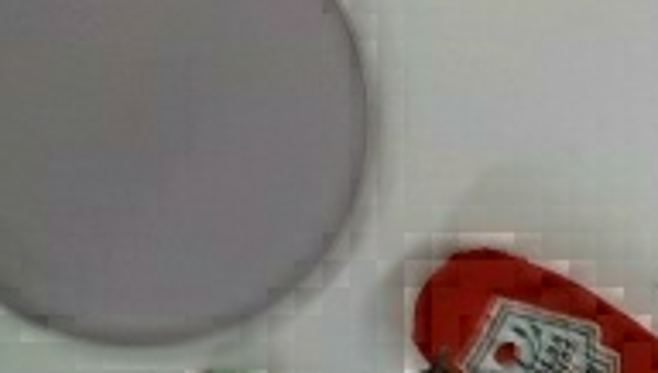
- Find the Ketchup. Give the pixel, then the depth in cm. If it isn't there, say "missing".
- (x=574, y=371), 54.7cm
